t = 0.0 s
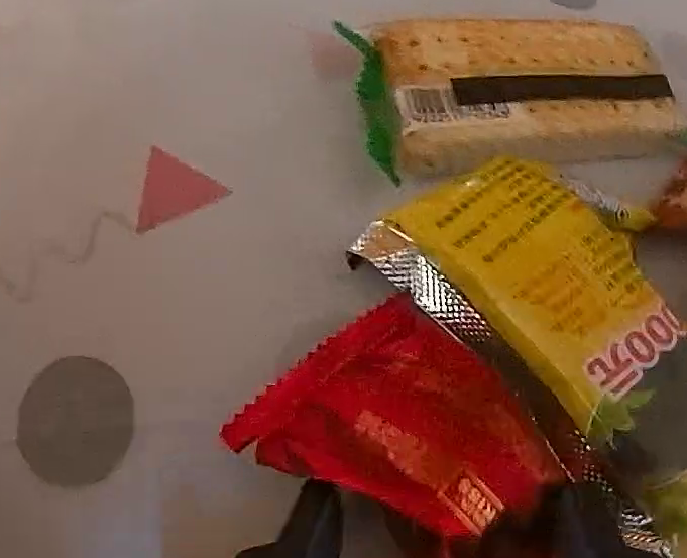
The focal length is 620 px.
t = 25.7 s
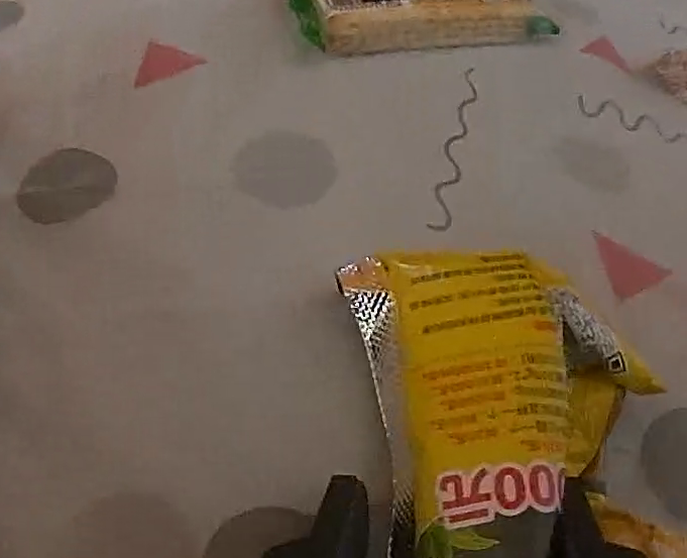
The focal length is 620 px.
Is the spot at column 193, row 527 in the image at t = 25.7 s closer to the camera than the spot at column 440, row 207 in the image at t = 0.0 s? yes
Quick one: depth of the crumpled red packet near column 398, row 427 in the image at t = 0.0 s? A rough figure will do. about 12 centimetres
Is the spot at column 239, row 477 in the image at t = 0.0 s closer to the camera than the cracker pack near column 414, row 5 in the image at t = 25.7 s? yes
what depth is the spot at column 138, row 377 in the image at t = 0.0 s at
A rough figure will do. about 14 centimetres
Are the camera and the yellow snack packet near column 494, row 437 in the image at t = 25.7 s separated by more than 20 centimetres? no
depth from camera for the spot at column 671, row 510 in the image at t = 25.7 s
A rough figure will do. about 13 centimetres
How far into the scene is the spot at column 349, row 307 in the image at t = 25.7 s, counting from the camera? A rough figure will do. about 15 centimetres
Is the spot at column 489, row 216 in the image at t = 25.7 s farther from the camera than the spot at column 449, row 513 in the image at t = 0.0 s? yes
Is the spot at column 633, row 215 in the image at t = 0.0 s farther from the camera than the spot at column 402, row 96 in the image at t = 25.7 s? no
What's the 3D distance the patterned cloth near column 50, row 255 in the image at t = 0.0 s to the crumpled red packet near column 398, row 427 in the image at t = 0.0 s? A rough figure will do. about 10 centimetres
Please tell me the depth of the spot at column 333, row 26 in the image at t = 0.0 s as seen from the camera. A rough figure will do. about 20 centimetres
